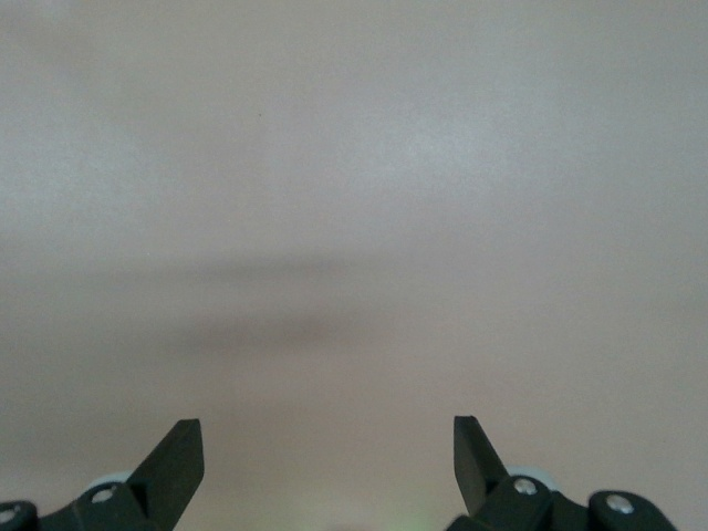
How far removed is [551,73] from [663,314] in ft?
1.25

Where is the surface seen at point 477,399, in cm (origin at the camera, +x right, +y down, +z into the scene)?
(18.3, 20.1, 64.7)

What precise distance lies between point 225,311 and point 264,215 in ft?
0.51

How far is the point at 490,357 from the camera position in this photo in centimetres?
63.6

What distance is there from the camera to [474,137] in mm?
584

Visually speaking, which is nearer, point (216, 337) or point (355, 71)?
point (355, 71)

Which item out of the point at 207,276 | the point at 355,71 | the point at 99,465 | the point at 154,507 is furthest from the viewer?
the point at 99,465

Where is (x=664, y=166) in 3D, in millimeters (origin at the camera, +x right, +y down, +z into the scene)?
(422, -138, 582)

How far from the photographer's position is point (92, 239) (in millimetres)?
621

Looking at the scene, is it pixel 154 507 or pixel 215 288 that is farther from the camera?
pixel 215 288

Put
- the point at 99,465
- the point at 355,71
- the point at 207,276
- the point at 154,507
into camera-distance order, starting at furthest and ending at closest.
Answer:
the point at 99,465, the point at 207,276, the point at 355,71, the point at 154,507

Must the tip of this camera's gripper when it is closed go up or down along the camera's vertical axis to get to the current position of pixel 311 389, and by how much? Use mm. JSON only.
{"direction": "down", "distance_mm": 127}

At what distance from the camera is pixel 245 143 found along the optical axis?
23.36 inches

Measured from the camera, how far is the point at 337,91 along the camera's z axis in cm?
57.9

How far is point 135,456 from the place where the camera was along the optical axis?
0.67 metres

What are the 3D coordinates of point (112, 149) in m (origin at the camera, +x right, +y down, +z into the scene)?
(-0.345, -0.165, 0.598)

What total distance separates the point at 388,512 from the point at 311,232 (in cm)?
46.4

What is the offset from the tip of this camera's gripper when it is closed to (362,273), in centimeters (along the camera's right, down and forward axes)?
(1.9, -5.0, 45.7)

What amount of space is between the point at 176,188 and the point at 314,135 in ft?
0.69

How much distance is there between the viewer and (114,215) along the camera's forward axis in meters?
0.61

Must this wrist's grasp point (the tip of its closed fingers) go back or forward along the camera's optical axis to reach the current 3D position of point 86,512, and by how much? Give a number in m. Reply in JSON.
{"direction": "back", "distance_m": 0.065}

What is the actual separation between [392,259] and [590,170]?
299mm

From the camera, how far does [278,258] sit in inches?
24.40

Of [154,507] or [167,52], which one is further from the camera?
[167,52]

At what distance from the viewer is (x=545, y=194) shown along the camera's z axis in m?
0.59

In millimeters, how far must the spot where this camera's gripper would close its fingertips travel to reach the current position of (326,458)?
559

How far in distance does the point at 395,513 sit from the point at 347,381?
0.24 meters
